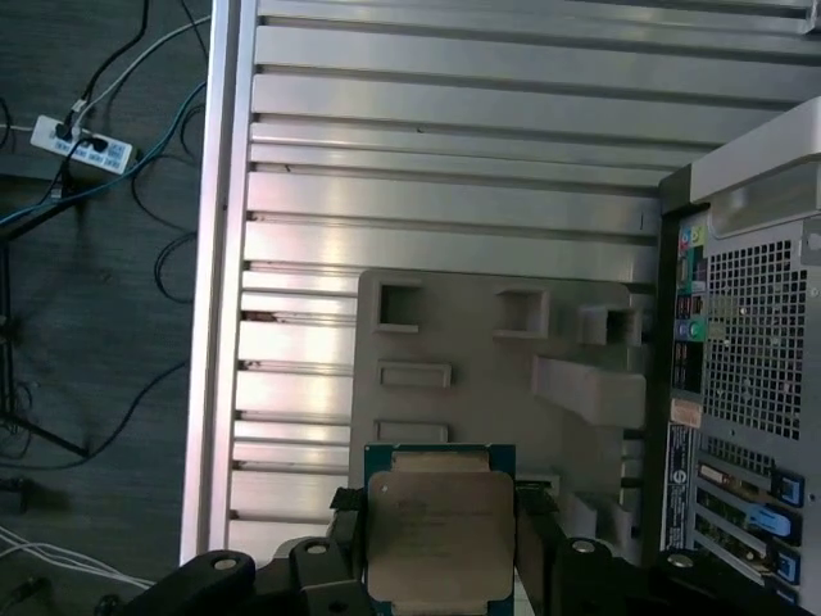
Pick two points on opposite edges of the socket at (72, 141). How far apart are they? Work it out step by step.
True size ≈ 23.2 cm
Edge pixels: (33, 129), (128, 160)
Apparent size = √((128 - 33)² + (160 - 129)²) = 100 px
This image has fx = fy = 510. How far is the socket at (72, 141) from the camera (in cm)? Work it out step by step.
Depth = focal length × true size / apparent size = 510 × 23.2 / 100 = 118.3 cm
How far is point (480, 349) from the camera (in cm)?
40.2
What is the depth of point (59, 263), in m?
1.199
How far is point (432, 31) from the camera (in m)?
0.411
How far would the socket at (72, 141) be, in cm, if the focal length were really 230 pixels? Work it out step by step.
Depth = focal length × true size / apparent size = 230 × 23.2 / 100 = 53.4 cm
